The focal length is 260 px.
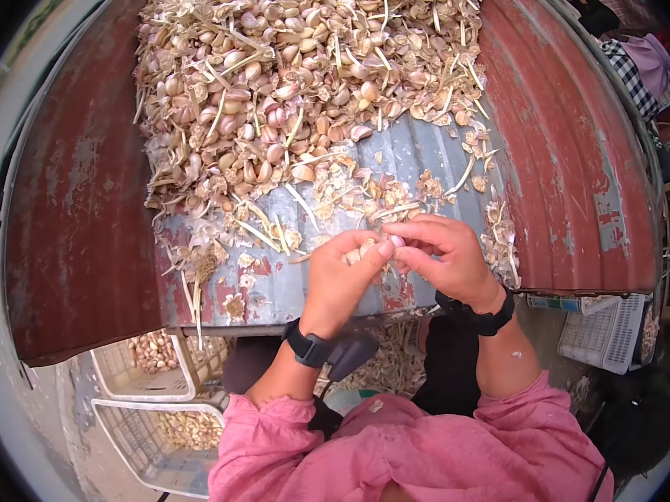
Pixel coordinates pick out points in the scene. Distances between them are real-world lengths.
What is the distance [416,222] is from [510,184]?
0.256 meters

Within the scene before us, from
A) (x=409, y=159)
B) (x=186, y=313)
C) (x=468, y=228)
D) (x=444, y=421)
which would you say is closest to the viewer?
(x=468, y=228)

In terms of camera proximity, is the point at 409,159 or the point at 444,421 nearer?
the point at 444,421

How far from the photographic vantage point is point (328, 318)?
0.791ft

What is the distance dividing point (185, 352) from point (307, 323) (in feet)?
1.337

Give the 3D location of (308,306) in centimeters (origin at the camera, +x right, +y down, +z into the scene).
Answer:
(-2.6, 5.6, 25.3)

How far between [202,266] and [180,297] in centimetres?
7.0

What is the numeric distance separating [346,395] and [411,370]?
213 mm

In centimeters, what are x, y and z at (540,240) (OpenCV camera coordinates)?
(30.5, -1.5, 29.4)

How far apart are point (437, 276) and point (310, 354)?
14.5 cm

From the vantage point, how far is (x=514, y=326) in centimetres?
23.0

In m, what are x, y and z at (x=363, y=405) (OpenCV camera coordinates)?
(0.051, 0.289, 0.417)

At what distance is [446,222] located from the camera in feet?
0.744

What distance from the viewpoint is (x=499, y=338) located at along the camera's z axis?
0.235 meters

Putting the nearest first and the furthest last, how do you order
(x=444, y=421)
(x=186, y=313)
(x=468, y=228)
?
(x=468, y=228) → (x=444, y=421) → (x=186, y=313)

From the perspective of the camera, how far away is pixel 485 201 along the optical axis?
367mm

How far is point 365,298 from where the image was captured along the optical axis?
33.8cm

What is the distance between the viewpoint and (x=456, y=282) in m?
0.218

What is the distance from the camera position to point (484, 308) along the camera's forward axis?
0.750ft

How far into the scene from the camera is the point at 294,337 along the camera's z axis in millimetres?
250

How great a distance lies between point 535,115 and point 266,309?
0.481 m

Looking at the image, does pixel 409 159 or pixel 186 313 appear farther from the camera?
pixel 409 159
